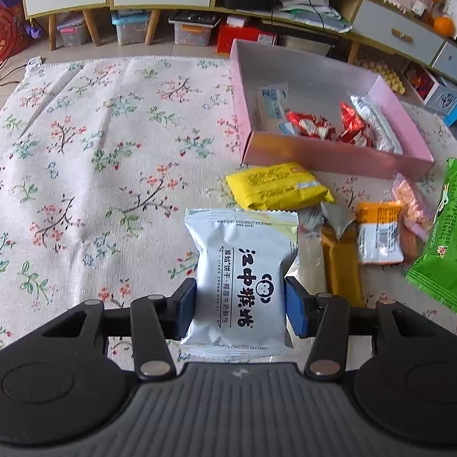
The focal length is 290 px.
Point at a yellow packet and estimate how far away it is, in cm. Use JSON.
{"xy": [281, 186], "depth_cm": 23.4}
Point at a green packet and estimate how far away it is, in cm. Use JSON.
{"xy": [449, 271], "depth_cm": 14.7}
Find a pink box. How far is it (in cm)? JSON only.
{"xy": [320, 82], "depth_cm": 39.6}
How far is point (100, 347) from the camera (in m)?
0.071
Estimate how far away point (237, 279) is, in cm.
13.1
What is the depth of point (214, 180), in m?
0.263
